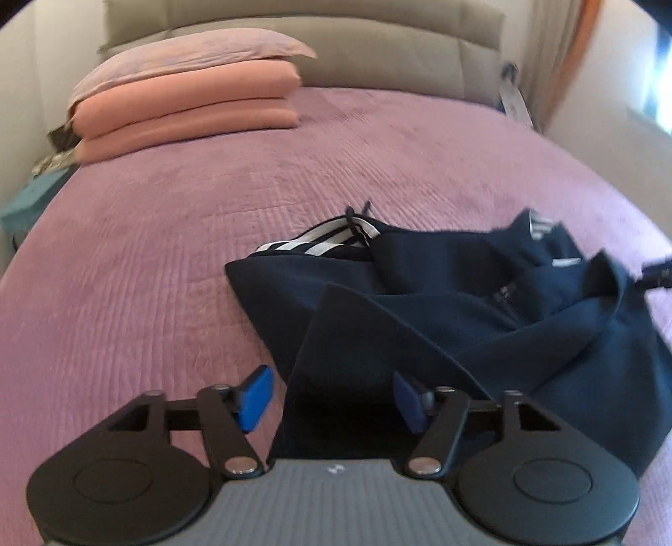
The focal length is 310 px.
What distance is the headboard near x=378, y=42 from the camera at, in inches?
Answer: Maybe 40.2 in.
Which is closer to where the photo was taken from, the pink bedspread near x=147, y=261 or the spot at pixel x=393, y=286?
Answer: The spot at pixel x=393, y=286, I think.
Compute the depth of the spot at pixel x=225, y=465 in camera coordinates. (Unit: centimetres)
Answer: Its depth is about 5.9 cm.
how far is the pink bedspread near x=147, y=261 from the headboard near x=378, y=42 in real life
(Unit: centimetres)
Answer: Approximately 133.8 cm.
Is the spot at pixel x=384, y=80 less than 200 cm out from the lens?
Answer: Yes
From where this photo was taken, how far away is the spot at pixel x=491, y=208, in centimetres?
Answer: I'd estimate 47.8 cm.
